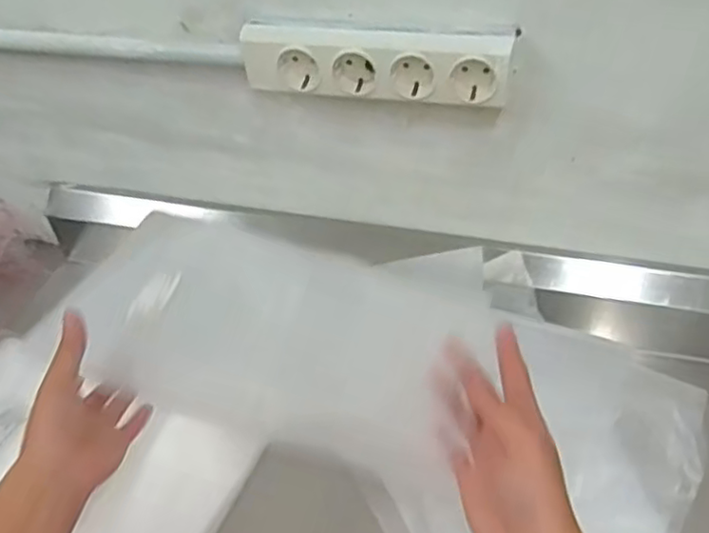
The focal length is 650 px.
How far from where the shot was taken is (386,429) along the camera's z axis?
0.631 meters

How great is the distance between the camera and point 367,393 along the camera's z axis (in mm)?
634

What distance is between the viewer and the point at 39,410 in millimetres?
459

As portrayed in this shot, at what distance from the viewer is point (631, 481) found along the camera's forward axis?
575mm

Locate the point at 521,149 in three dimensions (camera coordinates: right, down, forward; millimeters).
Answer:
(166, -115, 646)

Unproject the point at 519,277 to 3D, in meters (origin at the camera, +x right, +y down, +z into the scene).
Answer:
(0.182, 0.012, 0.711)

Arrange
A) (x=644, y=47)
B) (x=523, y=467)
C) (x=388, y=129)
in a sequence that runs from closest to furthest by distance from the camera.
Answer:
(x=523, y=467)
(x=644, y=47)
(x=388, y=129)

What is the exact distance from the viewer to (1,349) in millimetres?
743

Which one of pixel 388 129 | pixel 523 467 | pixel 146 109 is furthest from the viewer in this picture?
pixel 146 109

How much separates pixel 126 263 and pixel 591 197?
1.487ft

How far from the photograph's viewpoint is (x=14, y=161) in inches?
35.39

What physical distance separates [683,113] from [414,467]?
40.7 cm

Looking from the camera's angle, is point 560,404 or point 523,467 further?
point 560,404

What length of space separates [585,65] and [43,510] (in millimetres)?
541

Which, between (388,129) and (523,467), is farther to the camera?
(388,129)

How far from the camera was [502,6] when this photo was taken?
55.4 cm

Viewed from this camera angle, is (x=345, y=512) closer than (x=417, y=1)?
No

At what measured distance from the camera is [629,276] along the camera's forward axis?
703 millimetres

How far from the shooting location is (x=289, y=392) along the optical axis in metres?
0.640

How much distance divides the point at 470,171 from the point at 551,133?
9.5 cm

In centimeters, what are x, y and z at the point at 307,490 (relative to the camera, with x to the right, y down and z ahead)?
(-4.6, 22.0, 63.1)

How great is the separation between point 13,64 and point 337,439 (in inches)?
22.96

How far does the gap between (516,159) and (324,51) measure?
0.219m
